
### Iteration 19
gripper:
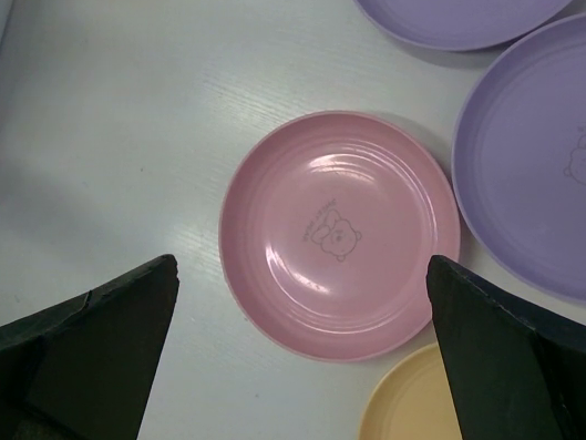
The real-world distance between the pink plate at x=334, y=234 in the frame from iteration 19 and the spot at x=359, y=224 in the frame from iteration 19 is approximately 2.3 centimetres.
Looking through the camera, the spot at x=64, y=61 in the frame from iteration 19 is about 48.4 centimetres away.

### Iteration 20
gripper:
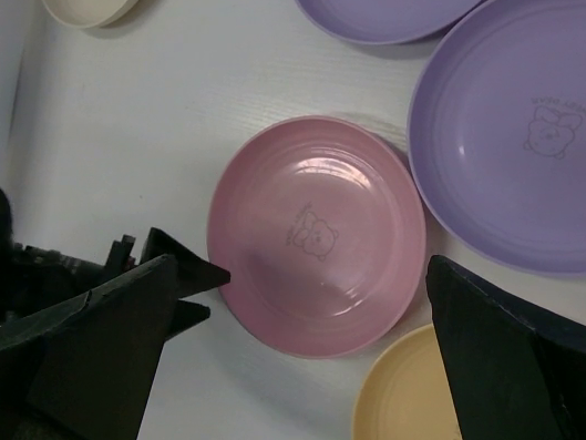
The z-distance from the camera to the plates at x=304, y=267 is 38.4 centimetres.
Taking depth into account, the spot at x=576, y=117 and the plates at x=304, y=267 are 23.8 centimetres apart.
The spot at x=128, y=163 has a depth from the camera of 48.5 centimetres.

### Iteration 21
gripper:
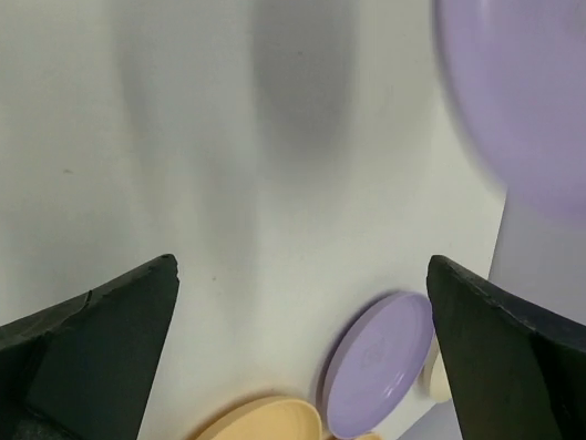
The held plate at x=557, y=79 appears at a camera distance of 16.8 centimetres.
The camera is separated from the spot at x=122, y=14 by 23.5 centimetres.

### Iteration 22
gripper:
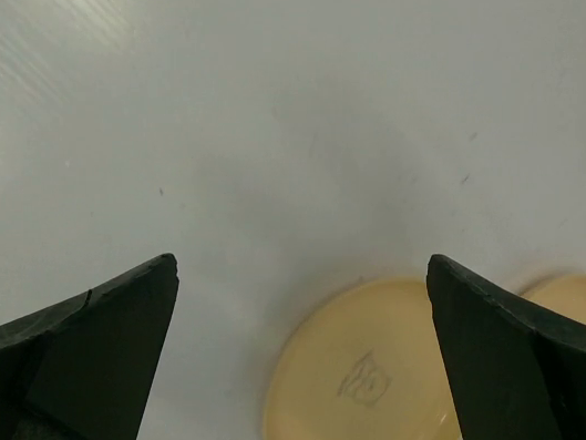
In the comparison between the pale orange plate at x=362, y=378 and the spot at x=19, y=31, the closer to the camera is the spot at x=19, y=31.
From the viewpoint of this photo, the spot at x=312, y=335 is 33.2 centimetres away.
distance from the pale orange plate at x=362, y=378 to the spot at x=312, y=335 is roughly 7.0 centimetres
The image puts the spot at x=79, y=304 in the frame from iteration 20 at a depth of 10.3 centimetres.
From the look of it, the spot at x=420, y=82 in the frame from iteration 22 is 32.9 centimetres from the camera.
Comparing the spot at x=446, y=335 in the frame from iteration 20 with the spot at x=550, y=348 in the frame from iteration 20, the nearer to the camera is the spot at x=550, y=348 in the frame from iteration 20.
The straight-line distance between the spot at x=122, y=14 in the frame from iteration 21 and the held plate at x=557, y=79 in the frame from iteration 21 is 21.6 centimetres.
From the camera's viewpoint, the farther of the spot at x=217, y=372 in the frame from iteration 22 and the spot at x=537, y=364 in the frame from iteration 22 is the spot at x=217, y=372 in the frame from iteration 22.
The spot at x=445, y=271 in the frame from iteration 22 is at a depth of 12.6 centimetres.
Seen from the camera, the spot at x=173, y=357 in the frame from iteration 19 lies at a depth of 42.7 centimetres.
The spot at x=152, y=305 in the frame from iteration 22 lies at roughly 13.0 centimetres from the camera.
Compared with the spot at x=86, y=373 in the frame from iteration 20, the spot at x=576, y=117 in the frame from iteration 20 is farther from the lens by 18.9 centimetres.
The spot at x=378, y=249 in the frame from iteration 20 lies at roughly 35.2 centimetres from the camera.
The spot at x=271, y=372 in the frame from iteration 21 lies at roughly 42.8 centimetres from the camera.
